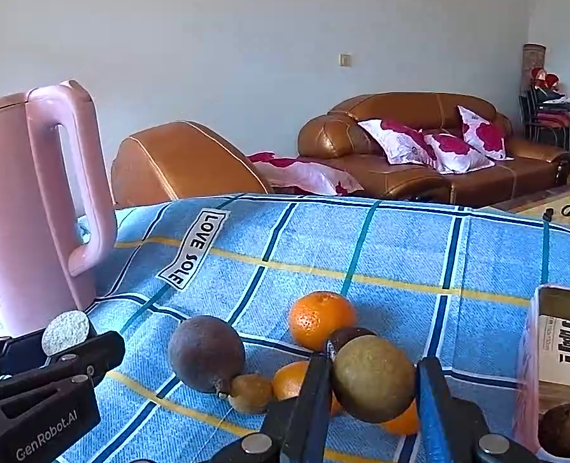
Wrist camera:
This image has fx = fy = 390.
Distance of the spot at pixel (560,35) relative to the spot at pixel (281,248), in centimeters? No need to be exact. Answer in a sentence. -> The spot at pixel (560,35) lies at a distance from the spot at pixel (281,248) of about 459 cm.
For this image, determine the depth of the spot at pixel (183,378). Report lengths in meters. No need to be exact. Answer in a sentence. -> Relative to the camera, the spot at pixel (183,378) sits at a depth of 0.22 m.
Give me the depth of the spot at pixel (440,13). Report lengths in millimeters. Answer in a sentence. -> The z-distance from the camera to the spot at pixel (440,13) is 2843 mm.
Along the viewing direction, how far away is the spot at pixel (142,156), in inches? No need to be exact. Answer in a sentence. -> In this image, the depth of the spot at pixel (142,156) is roughly 48 in.
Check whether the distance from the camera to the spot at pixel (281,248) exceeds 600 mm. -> No
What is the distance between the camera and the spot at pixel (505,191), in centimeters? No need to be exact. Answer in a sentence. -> Measured from the camera, the spot at pixel (505,191) is 225 cm away.
